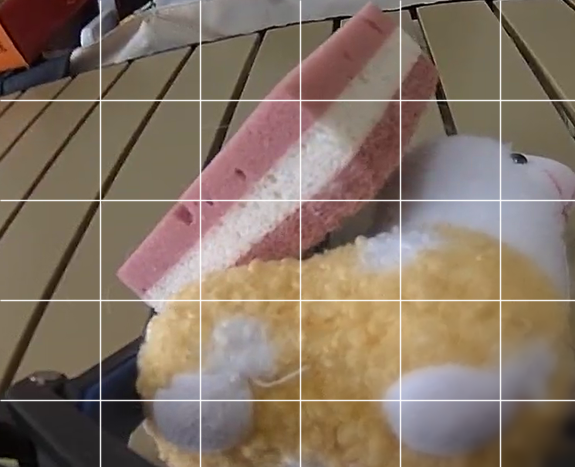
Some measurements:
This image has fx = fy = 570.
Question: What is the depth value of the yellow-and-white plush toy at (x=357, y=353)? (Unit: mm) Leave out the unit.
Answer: 93

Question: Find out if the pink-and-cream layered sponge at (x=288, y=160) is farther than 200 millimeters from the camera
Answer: No.

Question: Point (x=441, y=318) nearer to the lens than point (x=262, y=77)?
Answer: Yes.

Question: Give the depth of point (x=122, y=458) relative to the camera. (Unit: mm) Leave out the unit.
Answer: 70

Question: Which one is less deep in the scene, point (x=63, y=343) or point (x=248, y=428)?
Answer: point (x=248, y=428)

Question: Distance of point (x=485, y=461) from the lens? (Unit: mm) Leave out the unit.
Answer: 89

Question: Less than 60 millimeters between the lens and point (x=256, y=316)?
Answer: No.

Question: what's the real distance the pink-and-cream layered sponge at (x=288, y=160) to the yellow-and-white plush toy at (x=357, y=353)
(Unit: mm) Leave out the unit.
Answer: 48

